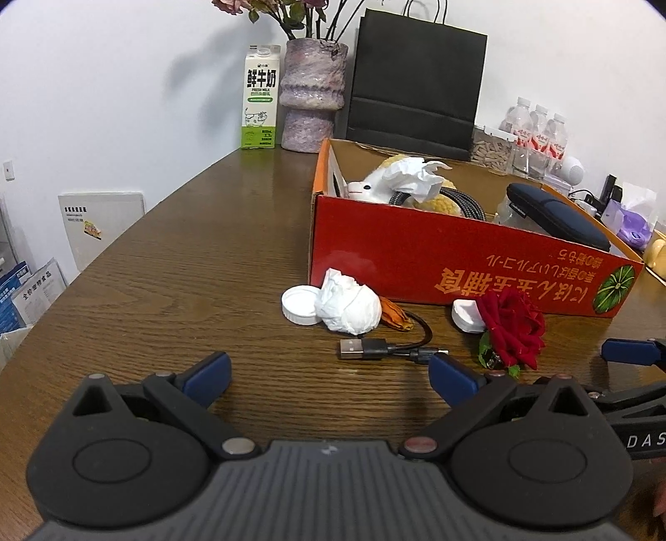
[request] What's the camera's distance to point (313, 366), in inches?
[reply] 6.5 inches
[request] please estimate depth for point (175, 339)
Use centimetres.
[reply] 16.8 centimetres
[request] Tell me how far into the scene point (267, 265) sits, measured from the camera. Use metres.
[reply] 0.243 metres
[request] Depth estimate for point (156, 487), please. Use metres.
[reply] 0.041 metres
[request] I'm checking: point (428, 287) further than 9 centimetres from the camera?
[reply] yes
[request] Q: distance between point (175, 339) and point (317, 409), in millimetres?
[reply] 94 millimetres
